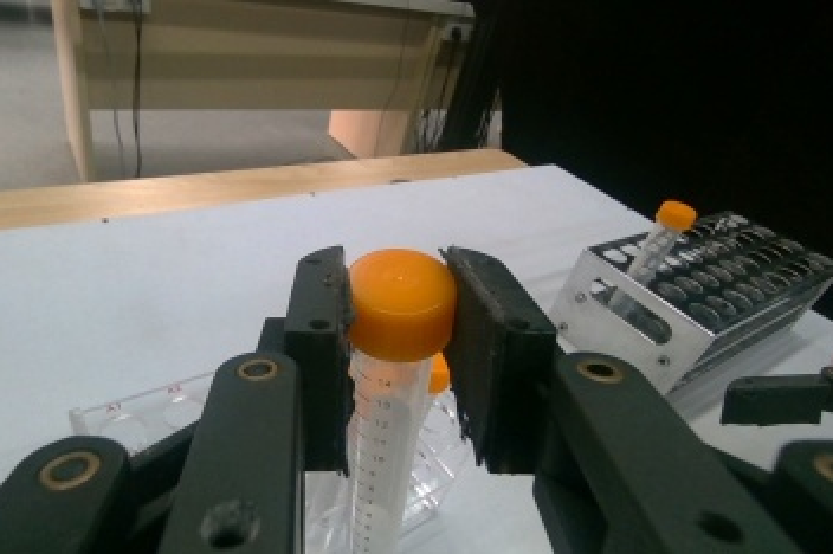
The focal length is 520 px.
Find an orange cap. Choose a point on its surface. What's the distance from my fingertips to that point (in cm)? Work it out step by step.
Where the fingertips would meet: at (388, 293), depth ≈ 11.2 cm
Orange cap: at (401, 278), depth ≈ 9.9 cm
Ahead = object depth − fingertip depth = 9.9 − 11.2 = -1.3 cm
Right of the fingertips ≈ 0.1 cm
Down from the fingertips ≈ -0.3 cm
Distance = √(ahead² + right² + down²) = √((-1.3)² + 0.1² + (-0.3)²) = 1.3 cm
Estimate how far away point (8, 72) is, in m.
2.493
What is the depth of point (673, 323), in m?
0.338
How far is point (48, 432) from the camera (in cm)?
26.6
